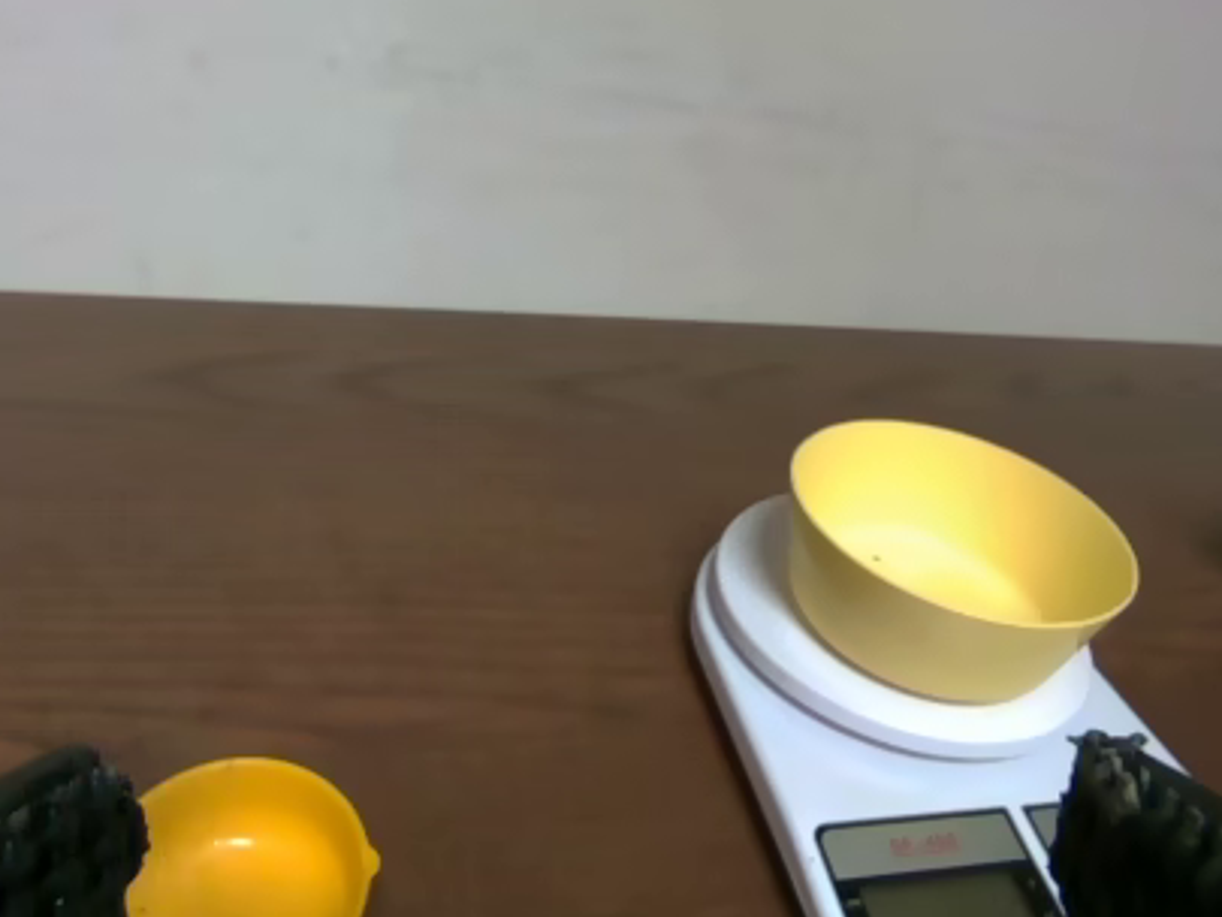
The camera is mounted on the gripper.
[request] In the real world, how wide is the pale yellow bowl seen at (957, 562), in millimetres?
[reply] About 108 millimetres across.
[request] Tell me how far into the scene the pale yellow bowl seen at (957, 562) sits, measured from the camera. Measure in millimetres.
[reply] The pale yellow bowl seen at (957, 562) sits about 377 millimetres away.
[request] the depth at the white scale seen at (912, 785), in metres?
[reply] Its depth is about 0.302 metres.
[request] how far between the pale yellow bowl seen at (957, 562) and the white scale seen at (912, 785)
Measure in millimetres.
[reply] Roughly 105 millimetres.
